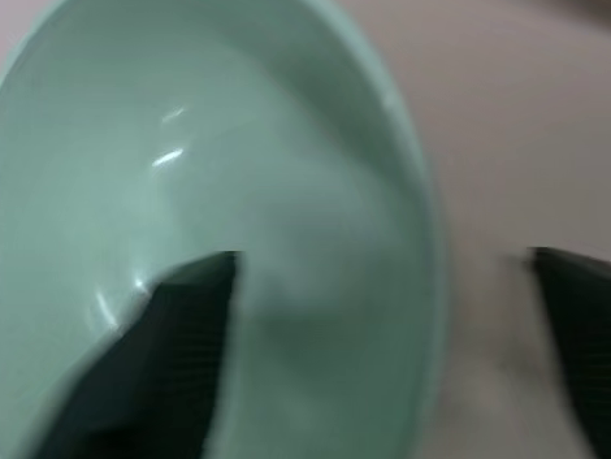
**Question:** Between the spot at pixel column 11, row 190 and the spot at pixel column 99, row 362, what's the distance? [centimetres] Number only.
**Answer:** 9.1

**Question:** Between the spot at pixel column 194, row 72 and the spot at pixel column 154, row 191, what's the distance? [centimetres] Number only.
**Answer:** 3.7

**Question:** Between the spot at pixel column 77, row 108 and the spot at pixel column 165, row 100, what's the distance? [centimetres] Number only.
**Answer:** 2.2

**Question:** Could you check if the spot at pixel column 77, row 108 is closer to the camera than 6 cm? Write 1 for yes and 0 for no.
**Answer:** 0

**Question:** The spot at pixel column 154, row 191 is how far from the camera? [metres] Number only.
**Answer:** 0.145

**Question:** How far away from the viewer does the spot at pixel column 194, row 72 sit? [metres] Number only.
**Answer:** 0.127

